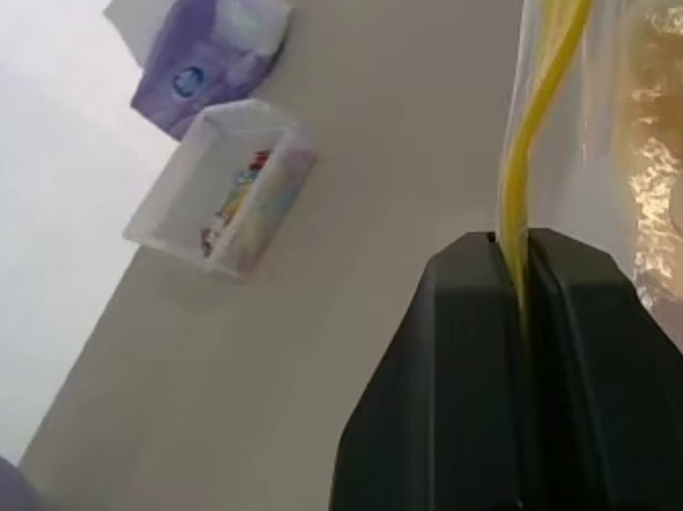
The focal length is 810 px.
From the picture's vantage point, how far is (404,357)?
75mm

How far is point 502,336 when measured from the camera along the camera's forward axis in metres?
0.072

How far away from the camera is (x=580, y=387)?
67mm

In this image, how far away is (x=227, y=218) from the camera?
1.981 feet

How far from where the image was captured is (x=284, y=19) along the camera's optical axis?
0.816 metres

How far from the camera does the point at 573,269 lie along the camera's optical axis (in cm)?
8.0

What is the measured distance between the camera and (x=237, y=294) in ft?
1.854

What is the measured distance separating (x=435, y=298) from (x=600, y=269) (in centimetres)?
1.7

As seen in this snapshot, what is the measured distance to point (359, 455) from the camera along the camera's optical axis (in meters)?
0.068

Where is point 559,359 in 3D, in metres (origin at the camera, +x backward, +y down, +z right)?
(-0.071, 0.009, 0.019)

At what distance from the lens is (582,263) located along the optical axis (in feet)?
0.267

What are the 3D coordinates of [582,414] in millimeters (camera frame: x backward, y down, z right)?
(-65, 13, 19)

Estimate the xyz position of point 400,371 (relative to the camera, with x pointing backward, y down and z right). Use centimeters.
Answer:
(-7.4, 1.0, 0.5)
